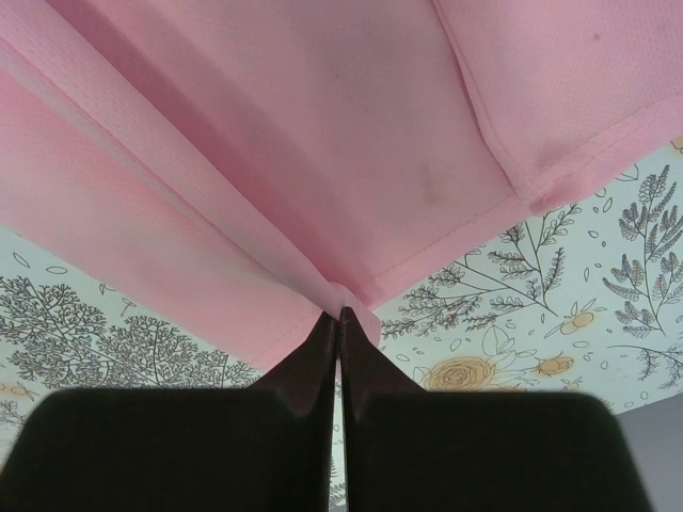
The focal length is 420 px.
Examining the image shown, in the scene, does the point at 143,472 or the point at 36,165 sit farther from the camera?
the point at 36,165

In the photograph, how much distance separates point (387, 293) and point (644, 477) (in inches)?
9.35

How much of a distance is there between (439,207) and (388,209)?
0.061 ft

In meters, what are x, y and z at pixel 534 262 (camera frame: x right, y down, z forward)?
(0.084, 0.001, 0.182)

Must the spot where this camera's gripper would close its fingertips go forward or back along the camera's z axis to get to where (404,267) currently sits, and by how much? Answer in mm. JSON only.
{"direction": "forward", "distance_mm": 22}

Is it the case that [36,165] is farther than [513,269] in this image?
No

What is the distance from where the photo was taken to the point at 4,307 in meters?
0.17

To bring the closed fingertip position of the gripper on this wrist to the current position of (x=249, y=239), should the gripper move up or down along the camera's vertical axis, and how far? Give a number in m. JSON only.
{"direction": "up", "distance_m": 0.026}

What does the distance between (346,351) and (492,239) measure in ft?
0.32

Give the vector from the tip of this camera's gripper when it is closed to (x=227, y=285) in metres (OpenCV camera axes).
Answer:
(-0.045, -0.009, 0.021)

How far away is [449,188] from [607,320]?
0.420 feet

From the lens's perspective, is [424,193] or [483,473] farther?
[424,193]

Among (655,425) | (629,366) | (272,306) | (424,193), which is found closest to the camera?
(424,193)

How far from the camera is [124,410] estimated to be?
0.03 metres

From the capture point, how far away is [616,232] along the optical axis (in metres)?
0.17

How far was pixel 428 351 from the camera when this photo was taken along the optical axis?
0.22 metres

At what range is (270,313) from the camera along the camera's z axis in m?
0.18

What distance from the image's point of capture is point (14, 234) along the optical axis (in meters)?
0.15

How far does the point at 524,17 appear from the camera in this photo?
4.47 inches

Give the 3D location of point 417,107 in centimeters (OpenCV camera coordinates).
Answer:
(2.4, -4.8, 13.1)

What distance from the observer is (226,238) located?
0.495 feet

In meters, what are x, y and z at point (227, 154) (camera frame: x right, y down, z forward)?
(-0.037, -0.035, 0.136)

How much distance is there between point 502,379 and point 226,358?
153 millimetres

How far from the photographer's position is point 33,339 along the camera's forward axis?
0.613 feet

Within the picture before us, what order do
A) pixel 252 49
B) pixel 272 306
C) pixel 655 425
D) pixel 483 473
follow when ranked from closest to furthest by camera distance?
pixel 483 473 → pixel 252 49 → pixel 272 306 → pixel 655 425

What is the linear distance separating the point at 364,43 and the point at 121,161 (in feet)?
0.27

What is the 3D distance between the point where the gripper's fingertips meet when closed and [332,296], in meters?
0.009
